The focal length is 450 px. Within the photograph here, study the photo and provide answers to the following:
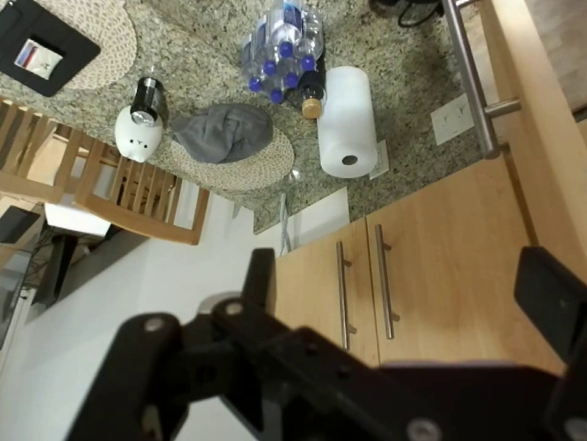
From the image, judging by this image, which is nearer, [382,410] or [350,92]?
[382,410]

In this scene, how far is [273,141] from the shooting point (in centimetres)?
135.7

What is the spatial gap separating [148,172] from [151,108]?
2.517 feet

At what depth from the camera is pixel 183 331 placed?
0.112 m

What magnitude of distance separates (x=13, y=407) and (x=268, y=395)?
12.023ft

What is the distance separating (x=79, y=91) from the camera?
1.175 metres

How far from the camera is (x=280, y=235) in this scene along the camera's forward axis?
1.554m

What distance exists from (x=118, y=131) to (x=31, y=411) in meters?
2.379

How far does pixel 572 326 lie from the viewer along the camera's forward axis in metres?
0.125

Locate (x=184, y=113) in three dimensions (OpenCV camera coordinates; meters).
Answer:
(-0.296, -0.293, 1.247)

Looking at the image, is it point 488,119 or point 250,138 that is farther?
point 250,138

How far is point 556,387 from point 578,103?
3.321 ft

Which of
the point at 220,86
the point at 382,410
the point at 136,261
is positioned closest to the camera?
the point at 382,410

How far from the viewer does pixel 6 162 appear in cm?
143.3

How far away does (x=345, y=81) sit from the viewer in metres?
1.228

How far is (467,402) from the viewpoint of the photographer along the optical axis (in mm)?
84

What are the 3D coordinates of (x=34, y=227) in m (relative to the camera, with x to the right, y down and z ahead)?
(-1.389, 0.038, 2.490)

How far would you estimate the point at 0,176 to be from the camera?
1.387 metres

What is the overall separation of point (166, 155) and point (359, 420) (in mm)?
1401

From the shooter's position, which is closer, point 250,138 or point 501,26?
point 501,26

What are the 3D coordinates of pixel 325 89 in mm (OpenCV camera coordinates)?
(82, -334, 1140)

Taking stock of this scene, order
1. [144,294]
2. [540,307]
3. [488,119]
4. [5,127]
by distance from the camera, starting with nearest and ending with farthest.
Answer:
[540,307] < [488,119] < [5,127] < [144,294]

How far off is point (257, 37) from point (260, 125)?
0.744ft
